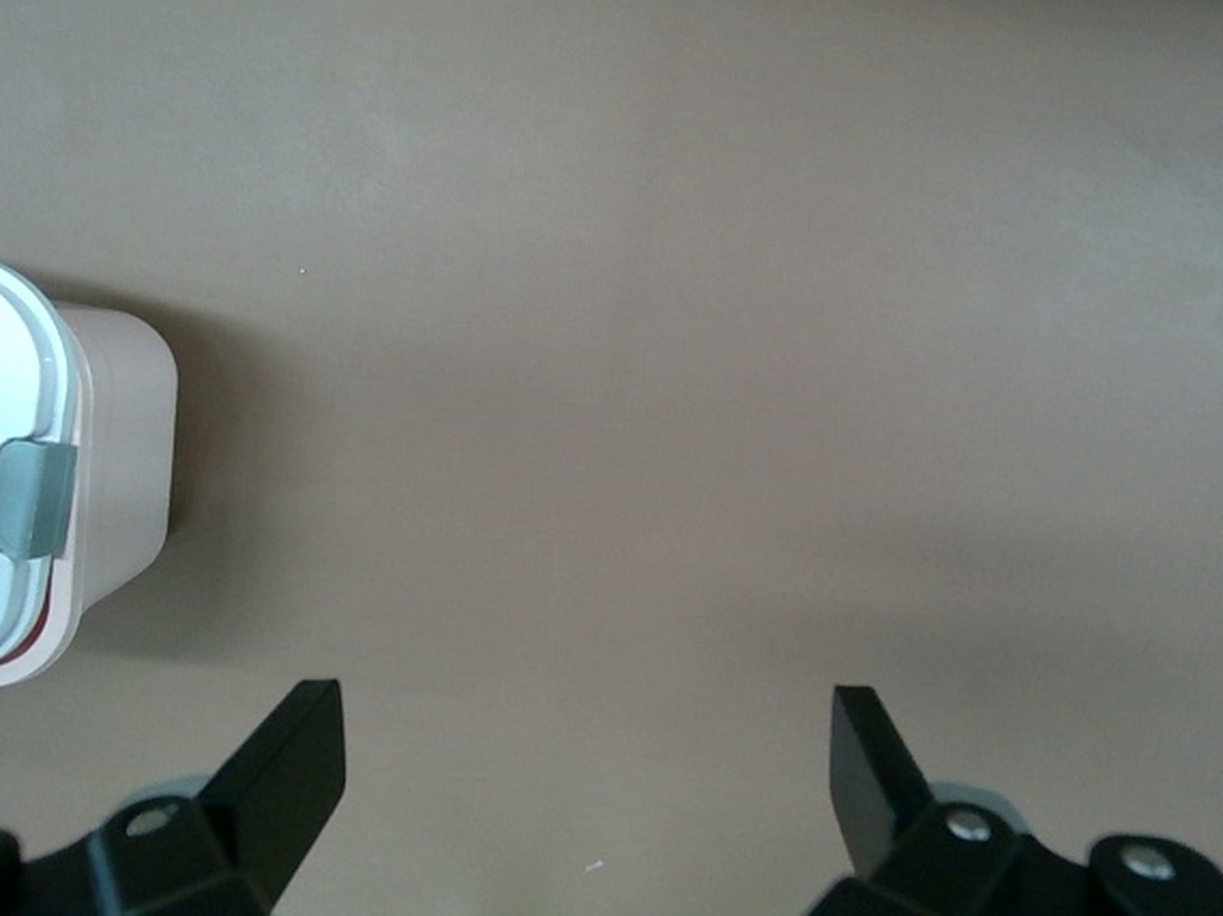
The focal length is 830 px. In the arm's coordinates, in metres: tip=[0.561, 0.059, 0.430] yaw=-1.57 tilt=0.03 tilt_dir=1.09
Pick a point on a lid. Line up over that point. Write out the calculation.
Lid: at (18, 374)
Where the gripper would land: (649, 427)
Gap right in the image ≈ -0.332 m
Gap up in the image ≈ 0.053 m
Image right, in the arm's axes = (cos(yaw), sin(yaw)) = (cos(-1.57), sin(-1.57)) = (0.001, -1.000)
Image up, in the arm's axes = (-sin(yaw), cos(yaw)) = (1.000, 0.001)
Move = gap right · image right + gap up · image up = -0.332 · (0.001, -1.000) + 0.053 · (1.000, 0.001) = (0.053, 0.332) m
Target = tip + move = (0.561, 0.059) + (0.053, 0.332) = (0.614, 0.391) m
Distance to move = √(0.053² + 0.332²) = 0.336 m
Lined up to begin with (within 0.02 m)? 0.336 ≥ 0.02, so no
